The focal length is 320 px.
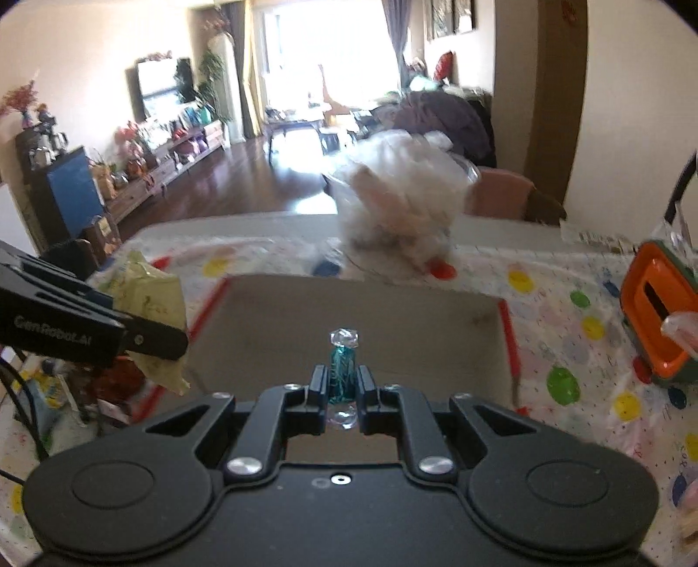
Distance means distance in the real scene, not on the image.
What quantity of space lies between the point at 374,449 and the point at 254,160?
12.946 ft

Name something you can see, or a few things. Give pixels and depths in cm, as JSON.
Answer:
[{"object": "blue wrapped candy", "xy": [343, 369], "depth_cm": 13.0}]

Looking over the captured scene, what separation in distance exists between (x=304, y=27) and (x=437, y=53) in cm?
198.5

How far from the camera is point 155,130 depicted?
285.5 cm

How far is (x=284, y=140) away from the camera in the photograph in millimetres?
3569

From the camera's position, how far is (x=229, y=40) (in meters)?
3.282

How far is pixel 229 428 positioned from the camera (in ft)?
0.259

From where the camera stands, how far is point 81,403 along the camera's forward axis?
0.945ft

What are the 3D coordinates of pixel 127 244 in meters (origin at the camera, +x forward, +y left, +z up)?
(0.627, 0.499, 0.121)

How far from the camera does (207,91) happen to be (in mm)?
3495

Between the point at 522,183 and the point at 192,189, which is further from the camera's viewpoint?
the point at 192,189

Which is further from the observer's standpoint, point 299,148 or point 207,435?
point 299,148

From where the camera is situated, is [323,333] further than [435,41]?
No

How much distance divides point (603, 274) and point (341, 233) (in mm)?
486

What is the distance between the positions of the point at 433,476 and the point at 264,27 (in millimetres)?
5226

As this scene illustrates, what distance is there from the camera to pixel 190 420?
0.244 ft

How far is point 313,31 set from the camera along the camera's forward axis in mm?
3382

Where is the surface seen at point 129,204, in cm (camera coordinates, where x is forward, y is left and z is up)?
(229.6, 184.8, 80.2)
